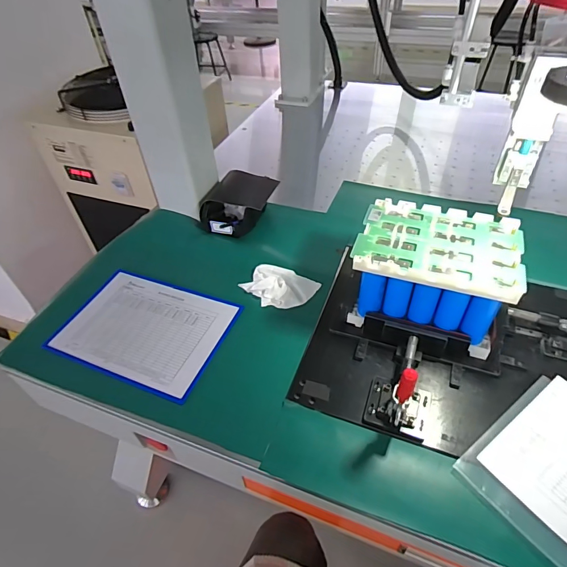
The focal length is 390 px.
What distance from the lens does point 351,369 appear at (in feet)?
2.124

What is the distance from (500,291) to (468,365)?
15.4cm

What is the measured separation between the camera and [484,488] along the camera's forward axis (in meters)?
0.514

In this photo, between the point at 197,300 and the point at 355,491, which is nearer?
the point at 355,491

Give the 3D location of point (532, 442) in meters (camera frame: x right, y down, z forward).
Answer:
(0.354, 0.226, 0.555)

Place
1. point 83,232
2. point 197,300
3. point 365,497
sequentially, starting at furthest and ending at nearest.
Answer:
1. point 83,232
2. point 197,300
3. point 365,497

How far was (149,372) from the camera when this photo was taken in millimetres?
658

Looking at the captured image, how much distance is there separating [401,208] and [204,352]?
431mm

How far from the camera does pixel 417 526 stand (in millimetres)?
516

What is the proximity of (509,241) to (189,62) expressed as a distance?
2.204 feet

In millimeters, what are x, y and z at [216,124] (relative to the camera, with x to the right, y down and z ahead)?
(-257, -608, 1491)

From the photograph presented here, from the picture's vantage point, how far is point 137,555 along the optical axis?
1.150m

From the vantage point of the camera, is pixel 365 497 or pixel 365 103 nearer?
pixel 365 497

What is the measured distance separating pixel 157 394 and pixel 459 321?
497 mm

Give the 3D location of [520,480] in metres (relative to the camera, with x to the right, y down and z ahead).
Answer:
(0.316, 0.263, 0.521)

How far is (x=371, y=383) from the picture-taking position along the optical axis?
0.622 metres

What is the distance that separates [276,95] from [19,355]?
1.211 meters

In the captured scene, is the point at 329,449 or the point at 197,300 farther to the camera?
the point at 197,300

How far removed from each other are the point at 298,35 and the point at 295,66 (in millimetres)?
97

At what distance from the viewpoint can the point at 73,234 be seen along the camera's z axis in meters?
1.546

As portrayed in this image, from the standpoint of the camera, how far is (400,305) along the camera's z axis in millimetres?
653

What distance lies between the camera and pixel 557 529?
479 millimetres

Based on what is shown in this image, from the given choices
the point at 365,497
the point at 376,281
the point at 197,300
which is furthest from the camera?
the point at 197,300
